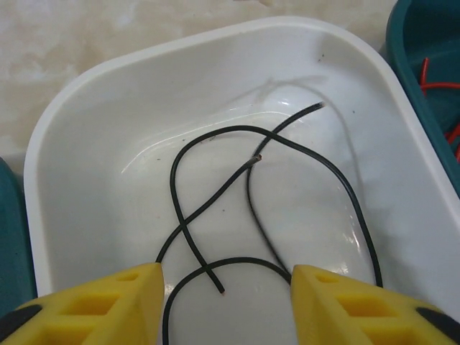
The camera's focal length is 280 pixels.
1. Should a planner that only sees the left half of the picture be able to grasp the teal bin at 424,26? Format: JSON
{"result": "no"}
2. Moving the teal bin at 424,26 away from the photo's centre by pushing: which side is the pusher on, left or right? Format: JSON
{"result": "left"}
